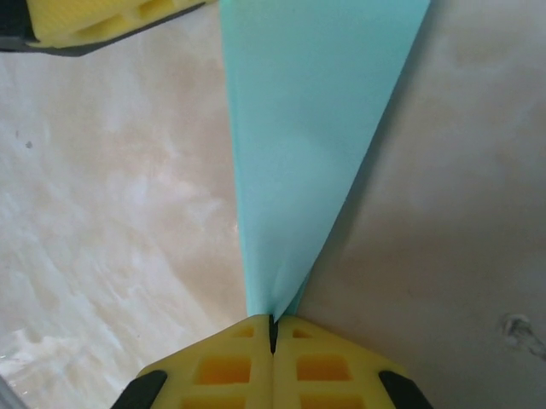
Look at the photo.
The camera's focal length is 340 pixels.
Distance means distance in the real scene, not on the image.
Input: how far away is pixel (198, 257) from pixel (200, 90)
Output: ~2.0 inches
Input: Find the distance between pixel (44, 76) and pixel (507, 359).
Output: 6.6 inches
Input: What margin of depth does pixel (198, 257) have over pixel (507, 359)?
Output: Looks like 1.5 inches.
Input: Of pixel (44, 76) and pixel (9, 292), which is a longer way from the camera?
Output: Pixel (9, 292).
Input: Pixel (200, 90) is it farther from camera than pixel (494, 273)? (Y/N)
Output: Y
